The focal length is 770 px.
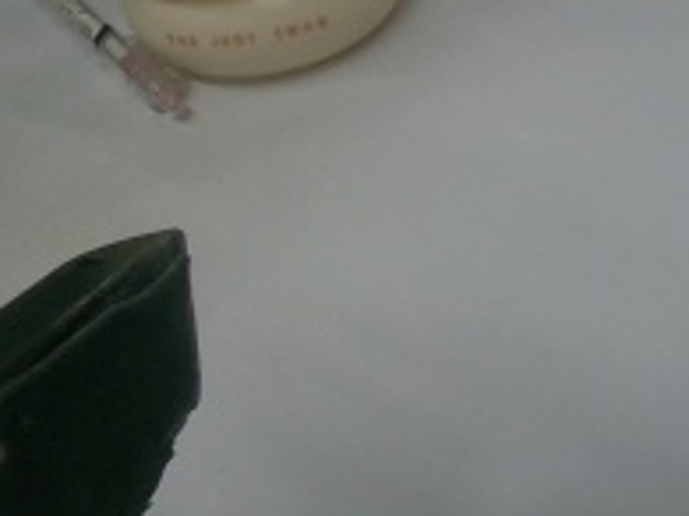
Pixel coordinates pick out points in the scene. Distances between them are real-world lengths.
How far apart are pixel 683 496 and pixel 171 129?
197mm

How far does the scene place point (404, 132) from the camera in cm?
24.0

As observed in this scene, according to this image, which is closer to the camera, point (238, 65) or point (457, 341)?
point (457, 341)

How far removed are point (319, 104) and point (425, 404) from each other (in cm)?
12.1

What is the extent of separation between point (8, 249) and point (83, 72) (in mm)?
88

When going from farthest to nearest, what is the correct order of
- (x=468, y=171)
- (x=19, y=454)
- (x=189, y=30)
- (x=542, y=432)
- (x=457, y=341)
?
(x=189, y=30)
(x=468, y=171)
(x=457, y=341)
(x=542, y=432)
(x=19, y=454)

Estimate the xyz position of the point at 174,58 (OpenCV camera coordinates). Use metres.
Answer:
(-0.056, -0.069, 0.274)

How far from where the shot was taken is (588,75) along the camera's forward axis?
23.7 centimetres

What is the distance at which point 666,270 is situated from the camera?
183 mm

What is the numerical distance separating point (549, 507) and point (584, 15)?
178mm

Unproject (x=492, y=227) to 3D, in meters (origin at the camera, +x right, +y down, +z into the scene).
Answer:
(0.041, -0.008, 0.206)

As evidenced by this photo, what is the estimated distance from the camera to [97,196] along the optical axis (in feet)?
0.837

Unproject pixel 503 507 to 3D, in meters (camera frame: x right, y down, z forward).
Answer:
(0.033, 0.051, 0.157)

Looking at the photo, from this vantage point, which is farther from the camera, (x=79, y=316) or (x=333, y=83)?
(x=333, y=83)

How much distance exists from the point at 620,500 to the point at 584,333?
0.135 ft

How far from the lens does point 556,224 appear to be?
0.660 ft

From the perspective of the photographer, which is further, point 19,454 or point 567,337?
point 567,337

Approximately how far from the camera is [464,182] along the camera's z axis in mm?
220

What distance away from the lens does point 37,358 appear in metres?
0.068

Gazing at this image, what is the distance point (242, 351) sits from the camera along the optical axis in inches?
7.92

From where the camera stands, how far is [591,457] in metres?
0.159

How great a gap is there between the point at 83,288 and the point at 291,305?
0.427ft

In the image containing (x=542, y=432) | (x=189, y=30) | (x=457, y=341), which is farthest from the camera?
(x=189, y=30)
